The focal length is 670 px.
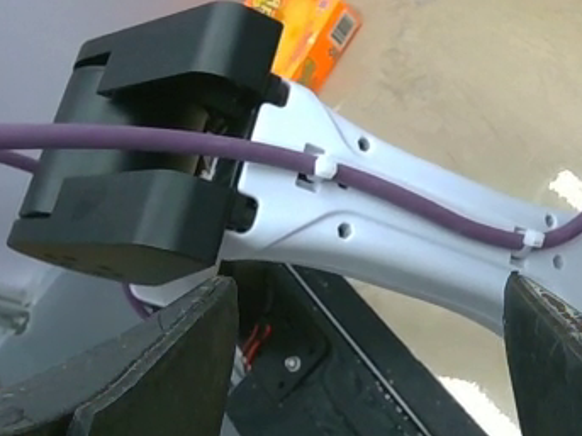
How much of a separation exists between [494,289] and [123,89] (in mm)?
161

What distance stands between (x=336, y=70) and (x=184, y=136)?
506mm

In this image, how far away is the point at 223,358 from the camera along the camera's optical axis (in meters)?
0.14

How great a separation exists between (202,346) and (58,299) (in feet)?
2.49

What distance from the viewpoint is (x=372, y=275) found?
250 mm

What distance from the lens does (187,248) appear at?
0.21 metres

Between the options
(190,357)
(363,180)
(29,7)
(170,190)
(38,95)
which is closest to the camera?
(190,357)

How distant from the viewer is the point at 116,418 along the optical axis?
0.08 meters

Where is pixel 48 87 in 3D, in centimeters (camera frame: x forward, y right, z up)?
(73.3, -25.3, 13.8)

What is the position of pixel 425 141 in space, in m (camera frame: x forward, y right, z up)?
(0.601, 0.123, 0.070)

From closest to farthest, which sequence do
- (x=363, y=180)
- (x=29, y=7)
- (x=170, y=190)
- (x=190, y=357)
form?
(x=190, y=357) < (x=170, y=190) < (x=363, y=180) < (x=29, y=7)

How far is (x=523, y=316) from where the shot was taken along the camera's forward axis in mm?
124

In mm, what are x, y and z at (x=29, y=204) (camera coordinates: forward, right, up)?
(265, -98, 5)

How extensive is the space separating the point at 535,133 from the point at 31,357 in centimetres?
62.5

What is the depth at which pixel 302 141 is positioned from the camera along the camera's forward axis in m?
0.23

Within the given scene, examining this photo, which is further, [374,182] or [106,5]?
[106,5]

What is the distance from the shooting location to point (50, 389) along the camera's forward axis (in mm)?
86

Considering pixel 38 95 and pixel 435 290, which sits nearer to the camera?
pixel 435 290

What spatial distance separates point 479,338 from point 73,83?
0.36 metres

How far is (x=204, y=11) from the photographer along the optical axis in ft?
0.77

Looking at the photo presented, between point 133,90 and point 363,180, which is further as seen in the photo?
point 133,90

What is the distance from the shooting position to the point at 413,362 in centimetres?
53.4

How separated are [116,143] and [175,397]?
4.75 inches
